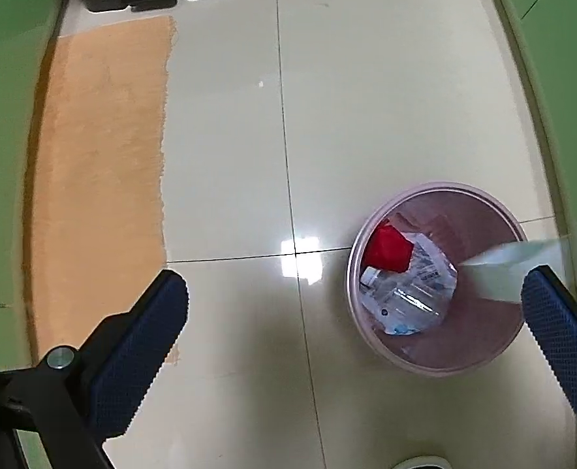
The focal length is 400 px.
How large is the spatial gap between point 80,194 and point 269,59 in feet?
1.330

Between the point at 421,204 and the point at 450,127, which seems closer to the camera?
the point at 421,204

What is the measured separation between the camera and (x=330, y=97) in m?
0.639

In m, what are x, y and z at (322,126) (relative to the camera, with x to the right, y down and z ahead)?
(0.053, -0.175, 0.632)

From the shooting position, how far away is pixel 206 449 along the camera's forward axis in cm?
57.5

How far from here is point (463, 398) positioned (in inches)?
22.65

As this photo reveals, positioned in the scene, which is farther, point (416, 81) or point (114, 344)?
point (416, 81)

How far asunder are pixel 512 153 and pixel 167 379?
0.695 metres

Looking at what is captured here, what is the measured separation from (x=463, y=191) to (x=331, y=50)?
1.272 feet

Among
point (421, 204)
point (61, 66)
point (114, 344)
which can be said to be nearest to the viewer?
point (114, 344)

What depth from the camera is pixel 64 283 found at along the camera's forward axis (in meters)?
0.604

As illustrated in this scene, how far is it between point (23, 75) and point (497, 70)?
89.5cm

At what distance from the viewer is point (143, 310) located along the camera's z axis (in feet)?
0.318

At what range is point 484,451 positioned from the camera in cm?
56.1

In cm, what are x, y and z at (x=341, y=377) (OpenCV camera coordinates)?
(7.4, 22.0, 58.6)

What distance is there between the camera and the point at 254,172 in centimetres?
62.5

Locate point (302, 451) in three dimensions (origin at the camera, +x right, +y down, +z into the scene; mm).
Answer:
(9, 346, 572)

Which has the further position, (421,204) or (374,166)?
(374,166)

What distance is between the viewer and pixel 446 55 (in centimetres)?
64.8

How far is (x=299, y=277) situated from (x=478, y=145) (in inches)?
14.84

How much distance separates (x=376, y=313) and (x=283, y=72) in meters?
0.419

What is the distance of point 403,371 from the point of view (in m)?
0.584

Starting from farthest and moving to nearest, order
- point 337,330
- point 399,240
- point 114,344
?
point 337,330, point 399,240, point 114,344
